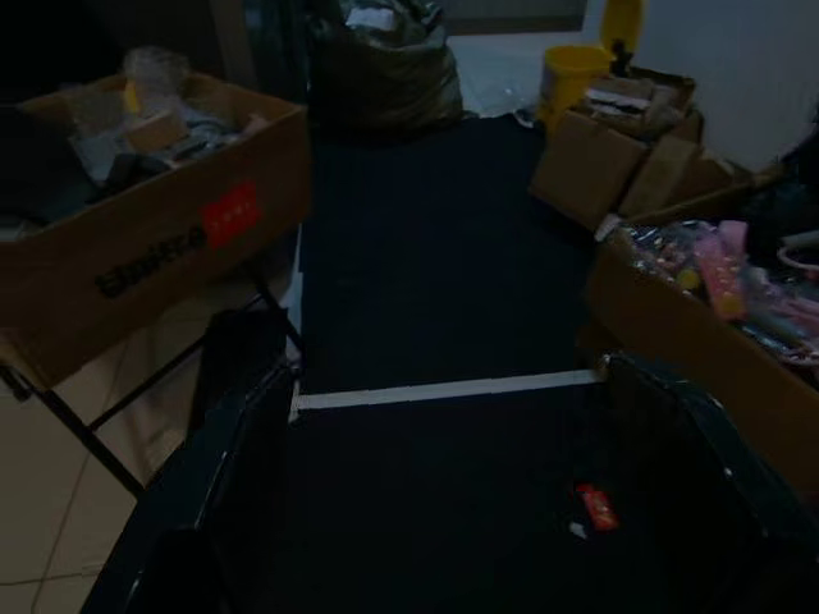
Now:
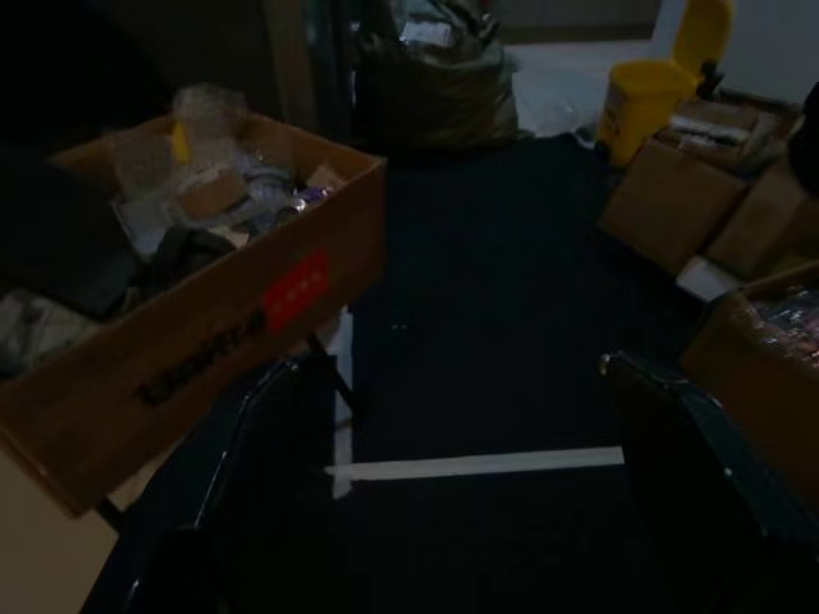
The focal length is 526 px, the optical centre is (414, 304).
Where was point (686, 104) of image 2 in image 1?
[599, 79]
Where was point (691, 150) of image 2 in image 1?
[602, 119]
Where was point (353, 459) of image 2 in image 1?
[301, 392]
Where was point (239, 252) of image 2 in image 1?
[177, 171]
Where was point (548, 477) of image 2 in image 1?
[472, 400]
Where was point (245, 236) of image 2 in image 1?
[184, 162]
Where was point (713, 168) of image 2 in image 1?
[620, 133]
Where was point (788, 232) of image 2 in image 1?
[680, 186]
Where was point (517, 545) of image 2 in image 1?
[442, 454]
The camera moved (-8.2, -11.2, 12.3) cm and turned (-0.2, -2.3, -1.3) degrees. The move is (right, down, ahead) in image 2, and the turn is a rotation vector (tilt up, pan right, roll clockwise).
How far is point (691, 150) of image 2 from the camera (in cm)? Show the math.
Same point in image 1: (602, 119)
Lens distortion: small
Corrected for the turn = (602, 119) rotated by (0.2, 2.3, 1.3) degrees = (631, 119)
Disparity in x = 631 - 691 = -60 px
Pixels from centre = 631 - 414 = 217 px
Depth = (focal length * move right - pixels from centre * move ahead) / disparity = (526 * (-8.2) - 217 * 12.3) / (-60) = (-4313.2 - 2669.1) / (-60) = -6982.3 / (-60) = 116.4 cm
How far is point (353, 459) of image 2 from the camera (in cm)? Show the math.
Same point in image 1: (301, 392)
Lens distortion: small
Corrected for the turn = (301, 392) rotated by (0.2, 2.3, 1.3) degrees = (321, 387)
Disparity in y = 387 - 459 = -72 px
Pixels from centre = 387 - 304 = 83 px
Depth = (focal length * move down - pixels from centre * move ahead) / disparity = (526 * (-11.2) - 83 * 12.3) / (-72) = (-5891.2 - 1020.9) / (-72) = -6912.1 / (-72) = 96.0 cm
